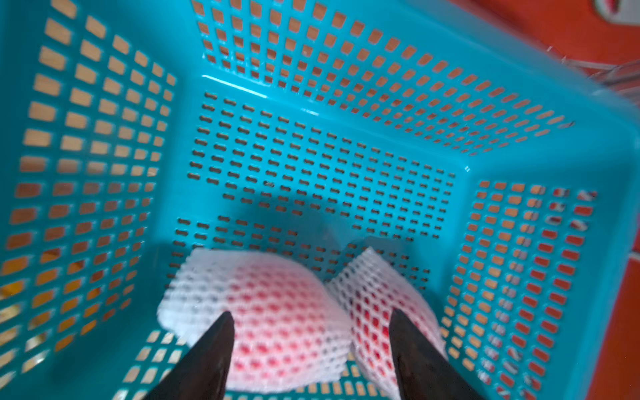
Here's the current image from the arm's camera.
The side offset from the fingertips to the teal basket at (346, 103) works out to 25 millimeters to the right.
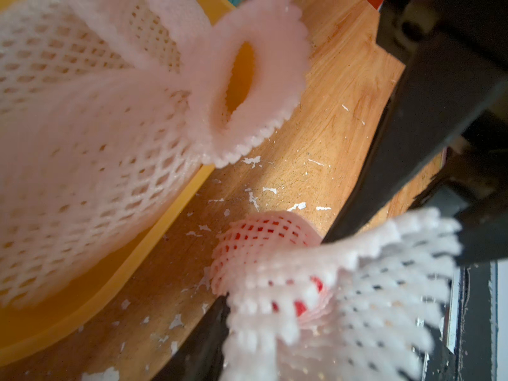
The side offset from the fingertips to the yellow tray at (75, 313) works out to 85 millimeters to the left.
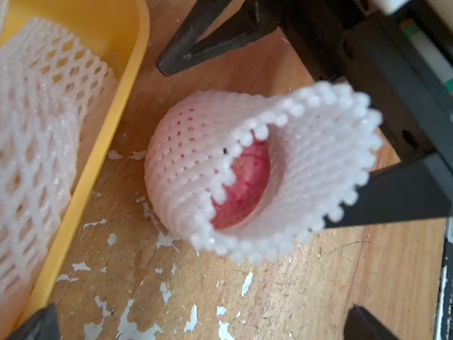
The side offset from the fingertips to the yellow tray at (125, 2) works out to 44 millimeters to the left.
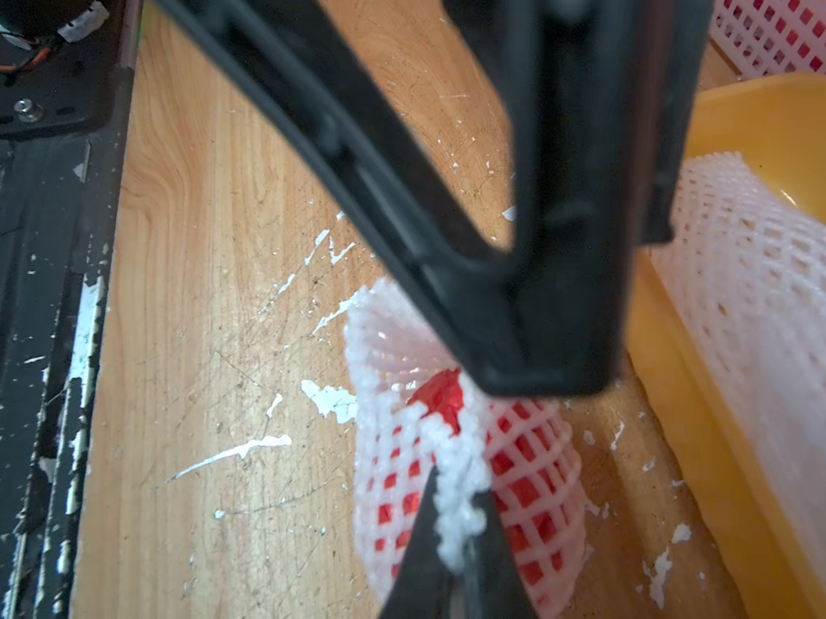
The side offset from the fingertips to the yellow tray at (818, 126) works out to 183 millimeters to the right.
